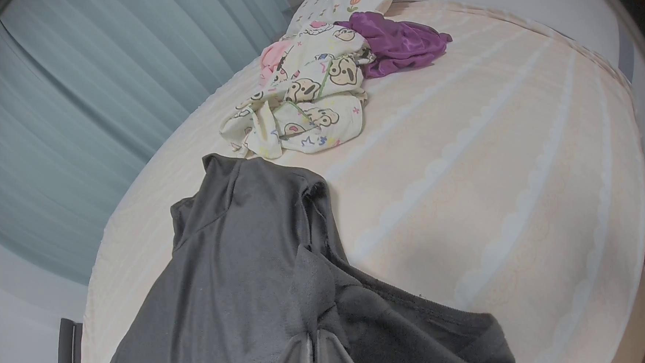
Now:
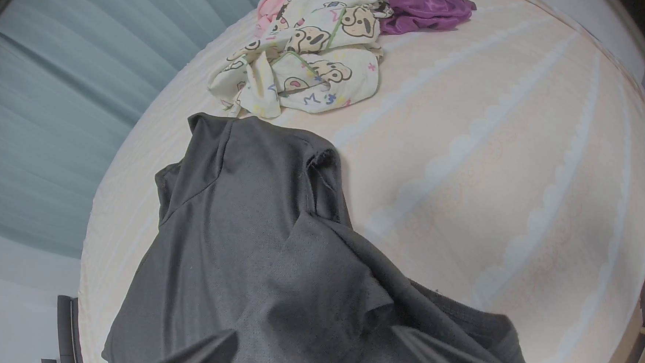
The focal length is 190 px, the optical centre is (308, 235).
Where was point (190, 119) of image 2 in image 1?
[203, 158]
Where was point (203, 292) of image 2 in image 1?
[211, 310]
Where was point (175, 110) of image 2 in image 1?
[189, 150]
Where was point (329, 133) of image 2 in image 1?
[322, 169]
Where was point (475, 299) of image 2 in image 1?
[458, 300]
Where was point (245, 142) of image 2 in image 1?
[252, 179]
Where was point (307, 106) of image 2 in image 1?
[304, 148]
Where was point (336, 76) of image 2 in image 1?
[326, 120]
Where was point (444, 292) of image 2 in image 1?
[427, 297]
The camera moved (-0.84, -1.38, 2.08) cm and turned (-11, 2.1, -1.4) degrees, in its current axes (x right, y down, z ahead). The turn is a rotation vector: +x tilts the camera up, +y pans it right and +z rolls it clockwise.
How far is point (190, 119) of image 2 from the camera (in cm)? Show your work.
In image 1: (203, 158)
Lens distortion: too large to triangulate
Depth ≈ 18.9 cm
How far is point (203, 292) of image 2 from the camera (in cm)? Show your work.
In image 1: (211, 310)
Lens distortion: too large to triangulate
Depth ≈ 16.6 cm
